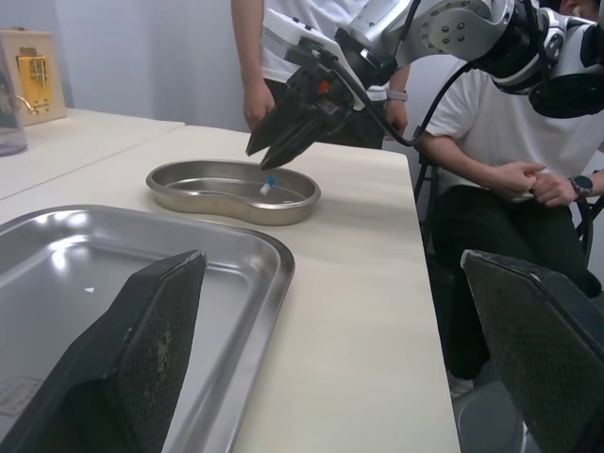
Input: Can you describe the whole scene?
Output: A pale table holds a large silver tray and a smaller curved dish with a little blue and white item in it. A black and white robot arm reaches in over the dish from the upper right, while one person stands behind the table and another sits to the right. Two dark gripper fingers frame the view in the foreground.
Input: Camera-wise, the surface at [349, 336] or the surface at [120, 268], which is closer?
Output: The surface at [349, 336]
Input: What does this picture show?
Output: A robot arm's gripper reaches over a curved metal dish on a pale table, with people in white tops nearby.
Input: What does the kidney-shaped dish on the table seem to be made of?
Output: It seems to be made of shiny metal, probably stainless steel.
Input: If I'm looking through this camera, how far away is the surface at [511, 316]? Roughly is fine.
Output: 0.08 m
Input: What's the depth of the seated person located at [501, 141] in this frame? Roughly is fine.
Output: 0.94 m
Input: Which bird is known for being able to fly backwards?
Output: The hummingbird.
